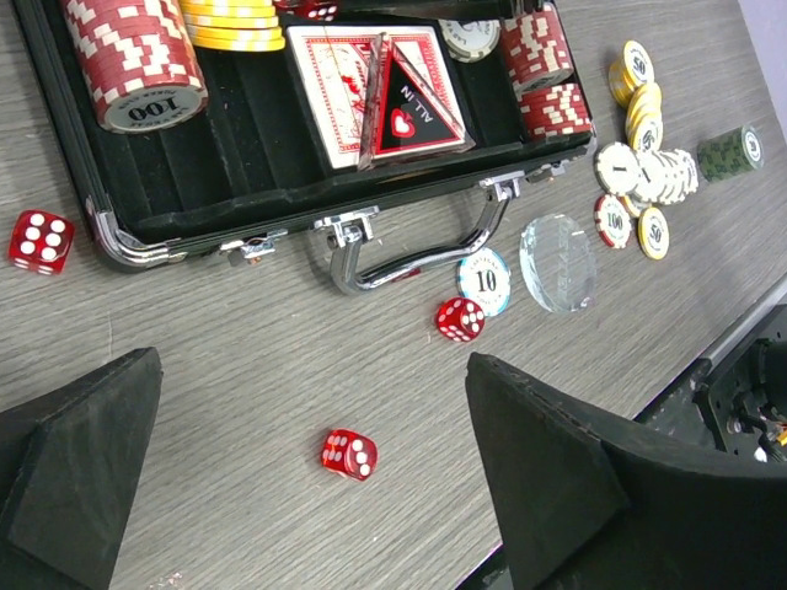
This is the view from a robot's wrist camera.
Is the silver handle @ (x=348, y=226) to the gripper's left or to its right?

right

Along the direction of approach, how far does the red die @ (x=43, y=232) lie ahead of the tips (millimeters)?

48 mm

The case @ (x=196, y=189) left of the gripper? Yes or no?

yes

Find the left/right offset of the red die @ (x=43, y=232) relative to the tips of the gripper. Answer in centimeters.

left: 8.9 cm

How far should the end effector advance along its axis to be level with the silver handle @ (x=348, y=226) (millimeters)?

83 mm

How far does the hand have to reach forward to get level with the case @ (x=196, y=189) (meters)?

0.088 m

